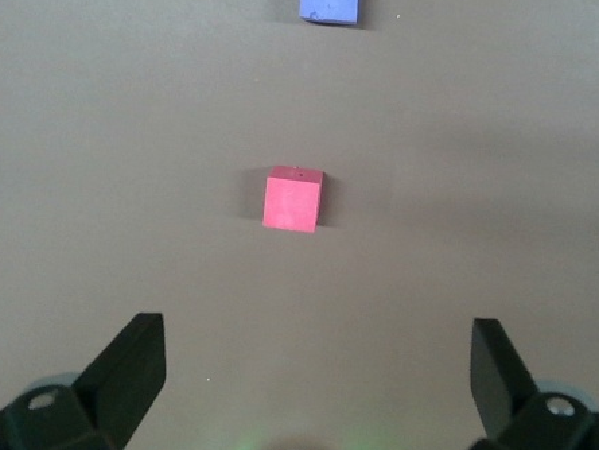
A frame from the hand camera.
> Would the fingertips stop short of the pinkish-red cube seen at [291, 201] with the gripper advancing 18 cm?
Yes
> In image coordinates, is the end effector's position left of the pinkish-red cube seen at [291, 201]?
No
